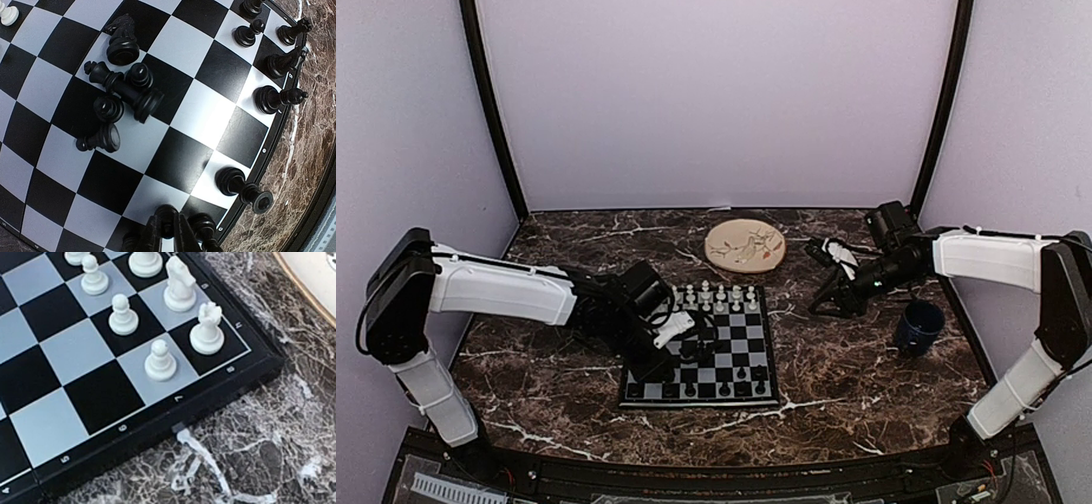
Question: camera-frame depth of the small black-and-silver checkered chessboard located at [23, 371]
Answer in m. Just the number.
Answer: 0.217

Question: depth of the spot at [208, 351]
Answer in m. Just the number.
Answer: 0.220

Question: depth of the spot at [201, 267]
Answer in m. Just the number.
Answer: 0.252

